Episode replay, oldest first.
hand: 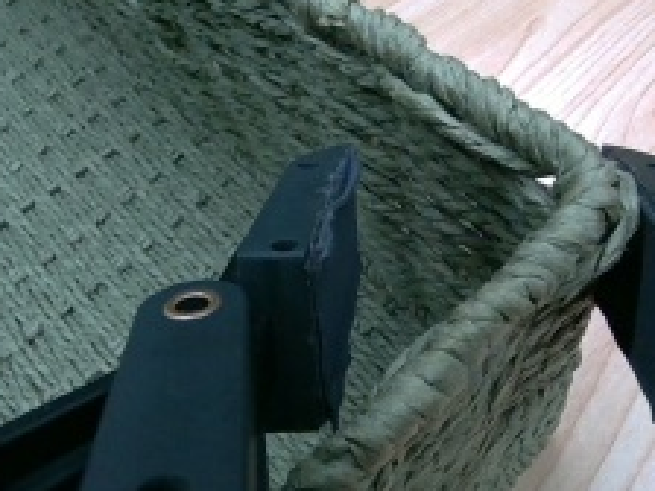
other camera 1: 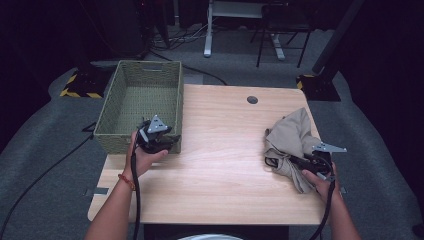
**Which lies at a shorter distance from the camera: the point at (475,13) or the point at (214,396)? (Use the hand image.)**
Out of the point at (475,13) and the point at (214,396), closest to the camera is the point at (214,396).

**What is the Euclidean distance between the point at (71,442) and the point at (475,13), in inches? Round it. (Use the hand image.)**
Straight-line distance, the point at (71,442) to the point at (475,13): 10 in.

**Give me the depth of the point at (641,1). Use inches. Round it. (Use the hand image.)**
In camera coordinates, the point at (641,1) has a depth of 10 in.

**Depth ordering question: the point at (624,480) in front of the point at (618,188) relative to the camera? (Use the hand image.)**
Nope.

